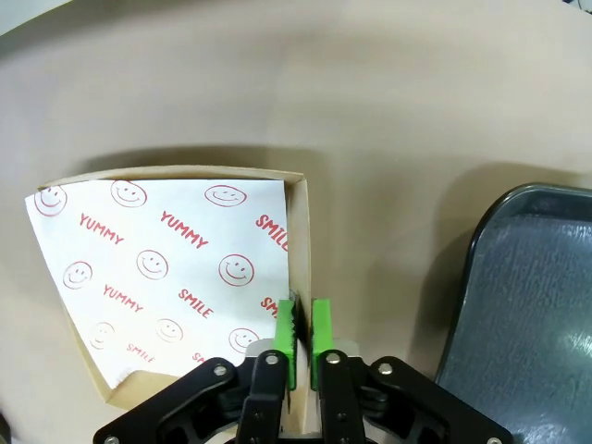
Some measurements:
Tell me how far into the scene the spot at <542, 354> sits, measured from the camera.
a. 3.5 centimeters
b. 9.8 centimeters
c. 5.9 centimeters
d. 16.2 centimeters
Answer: d.
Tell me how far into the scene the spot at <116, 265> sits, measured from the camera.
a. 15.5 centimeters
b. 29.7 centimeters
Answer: a.
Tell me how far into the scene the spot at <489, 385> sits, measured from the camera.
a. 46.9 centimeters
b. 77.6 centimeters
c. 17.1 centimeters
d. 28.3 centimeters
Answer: c.
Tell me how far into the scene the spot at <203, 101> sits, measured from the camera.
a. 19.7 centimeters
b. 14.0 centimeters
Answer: b.
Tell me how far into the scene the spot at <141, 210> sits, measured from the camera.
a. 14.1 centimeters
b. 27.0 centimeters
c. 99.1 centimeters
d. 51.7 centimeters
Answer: a.
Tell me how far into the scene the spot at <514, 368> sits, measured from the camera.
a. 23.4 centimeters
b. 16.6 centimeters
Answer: b.
